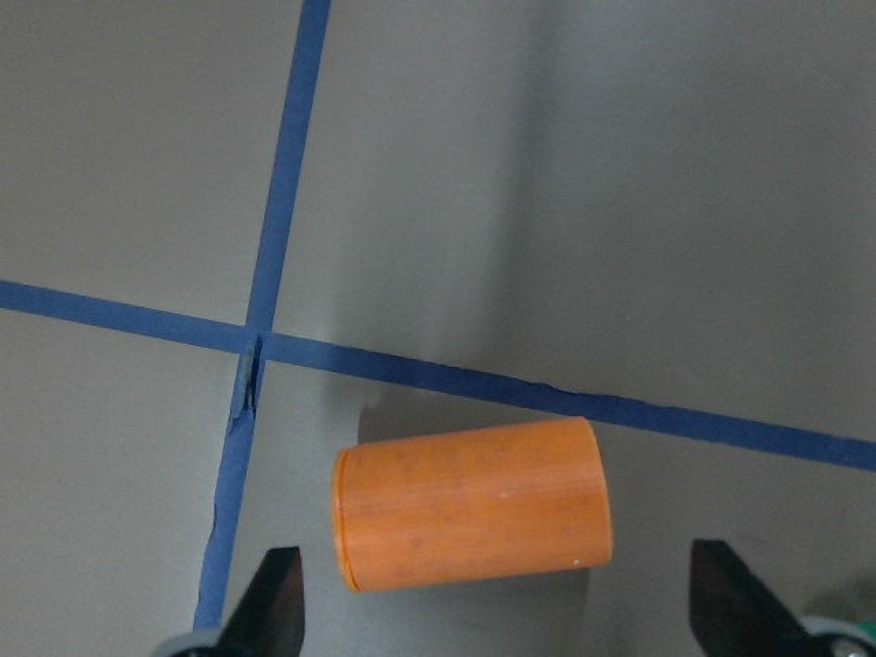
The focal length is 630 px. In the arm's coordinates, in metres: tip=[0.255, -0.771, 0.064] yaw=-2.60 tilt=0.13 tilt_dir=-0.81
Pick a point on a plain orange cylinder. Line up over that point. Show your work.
Plain orange cylinder: at (468, 505)
Spot straight below the gripper: (488, 534)
Error right in the picture ≈ -0.006 m
Error up in the picture ≈ 0.008 m
Picture right, in the arm's axes = (cos(yaw), sin(yaw)) = (cos(-2.60), sin(-2.60)) = (-0.857, -0.516)
Picture up, in the arm's axes = (-sin(yaw), cos(yaw)) = (0.516, -0.857)
Move = error right × picture right + error up × picture up = -0.006 × (-0.857, -0.516) + 0.008 × (0.516, -0.857) = (0.009, -0.004) m
Goal = tip + move = (0.255, -0.771) + (0.009, -0.004) = (0.264, -0.775) m
Distance to move = √(0.009² + (-0.004)²) = 0.010 m
Lined up to begin with (within 0.02 m)? 0.010 < 0.02, so yes
